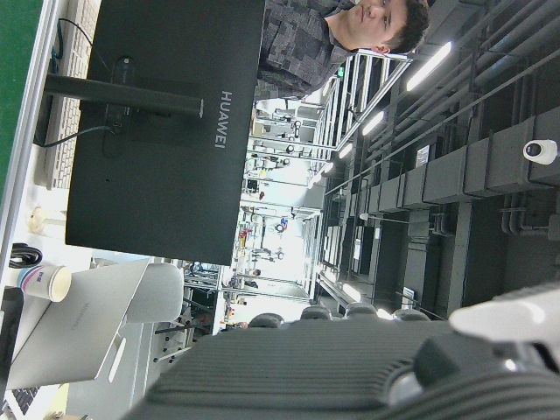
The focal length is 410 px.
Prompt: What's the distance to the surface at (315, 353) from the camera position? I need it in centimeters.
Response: 9.6

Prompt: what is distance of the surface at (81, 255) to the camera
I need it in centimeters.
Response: 101.5

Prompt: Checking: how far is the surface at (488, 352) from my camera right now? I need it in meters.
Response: 0.077

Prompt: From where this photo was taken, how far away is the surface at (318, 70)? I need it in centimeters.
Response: 130.6

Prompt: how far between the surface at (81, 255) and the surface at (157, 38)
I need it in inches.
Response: 22.5

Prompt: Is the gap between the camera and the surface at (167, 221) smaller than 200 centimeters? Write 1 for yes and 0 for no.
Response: 1

